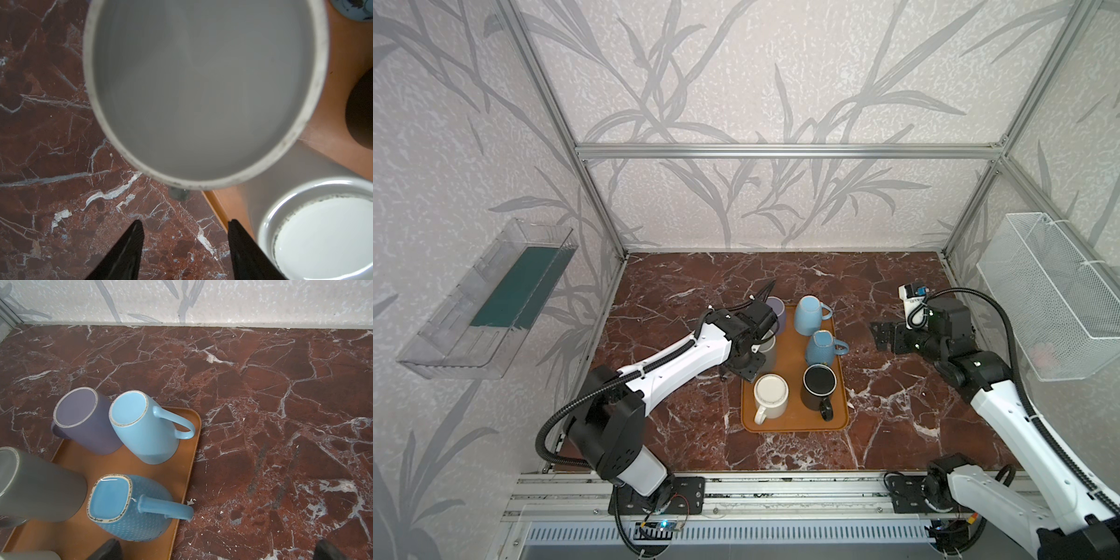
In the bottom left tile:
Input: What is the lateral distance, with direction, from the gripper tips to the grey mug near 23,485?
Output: Left: 23.8 centimetres.
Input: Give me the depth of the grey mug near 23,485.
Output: Approximately 24.4 centimetres.
